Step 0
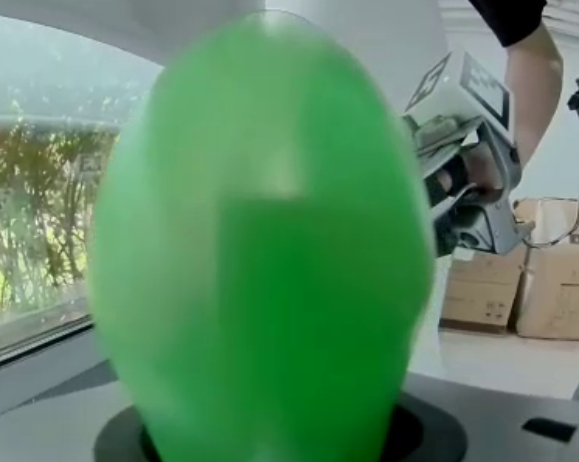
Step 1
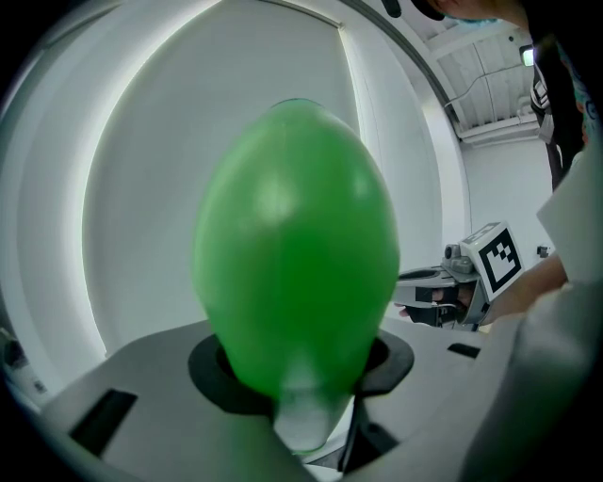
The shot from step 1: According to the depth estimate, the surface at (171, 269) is 23.7 centimetres from the camera.
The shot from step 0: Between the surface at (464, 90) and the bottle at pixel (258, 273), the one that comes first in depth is the bottle at pixel (258, 273).
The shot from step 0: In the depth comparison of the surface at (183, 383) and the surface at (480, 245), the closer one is the surface at (183, 383).
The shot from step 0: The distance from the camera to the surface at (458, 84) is 12.6 centimetres.
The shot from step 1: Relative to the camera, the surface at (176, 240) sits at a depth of 24.0 centimetres.
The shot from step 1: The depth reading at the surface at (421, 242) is 29.3 centimetres.
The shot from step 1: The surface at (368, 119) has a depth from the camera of 38.6 centimetres.
